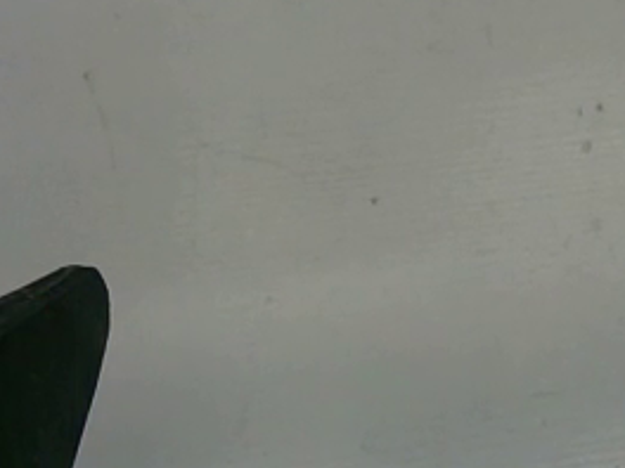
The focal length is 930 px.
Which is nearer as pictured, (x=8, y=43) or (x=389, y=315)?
(x=389, y=315)

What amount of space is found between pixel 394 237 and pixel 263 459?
0.317 feet

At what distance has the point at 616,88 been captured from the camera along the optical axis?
347mm

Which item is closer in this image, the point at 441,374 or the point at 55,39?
the point at 441,374

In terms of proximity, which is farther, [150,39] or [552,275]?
[150,39]

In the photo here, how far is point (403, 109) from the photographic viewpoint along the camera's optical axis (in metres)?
0.356

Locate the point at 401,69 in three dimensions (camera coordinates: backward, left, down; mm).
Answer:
(-357, -35, -64)

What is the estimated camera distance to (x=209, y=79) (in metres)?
0.366

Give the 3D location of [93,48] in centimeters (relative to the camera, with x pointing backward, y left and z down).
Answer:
(-37.2, 8.5, -7.3)

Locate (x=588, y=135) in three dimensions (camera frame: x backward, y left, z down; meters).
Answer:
(-0.347, -0.107, -0.038)

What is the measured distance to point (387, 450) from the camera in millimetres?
351

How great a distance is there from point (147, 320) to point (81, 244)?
0.039 meters

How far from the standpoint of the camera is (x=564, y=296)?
1.134 ft

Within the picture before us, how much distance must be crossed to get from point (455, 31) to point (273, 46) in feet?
0.235

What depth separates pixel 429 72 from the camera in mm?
356

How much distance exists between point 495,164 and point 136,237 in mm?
141

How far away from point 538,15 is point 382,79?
0.066 metres

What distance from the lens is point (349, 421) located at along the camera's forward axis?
13.90 inches

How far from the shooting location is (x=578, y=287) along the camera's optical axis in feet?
1.132

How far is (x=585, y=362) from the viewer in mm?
343

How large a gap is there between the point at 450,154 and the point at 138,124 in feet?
0.401
